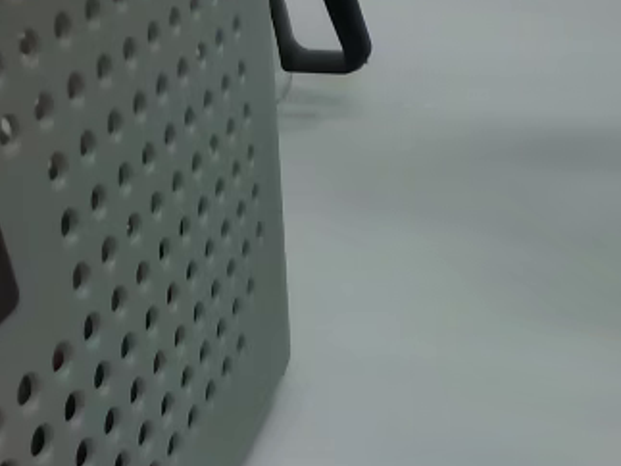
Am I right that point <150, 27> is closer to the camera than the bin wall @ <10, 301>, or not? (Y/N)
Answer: N
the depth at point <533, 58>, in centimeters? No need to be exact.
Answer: Approximately 57 centimeters
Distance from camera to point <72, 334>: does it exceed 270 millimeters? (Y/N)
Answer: N
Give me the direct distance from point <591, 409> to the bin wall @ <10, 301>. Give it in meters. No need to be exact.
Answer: Approximately 0.18 meters
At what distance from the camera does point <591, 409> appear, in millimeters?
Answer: Approximately 310 millimeters
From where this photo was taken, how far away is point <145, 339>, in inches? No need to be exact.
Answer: Approximately 9 inches
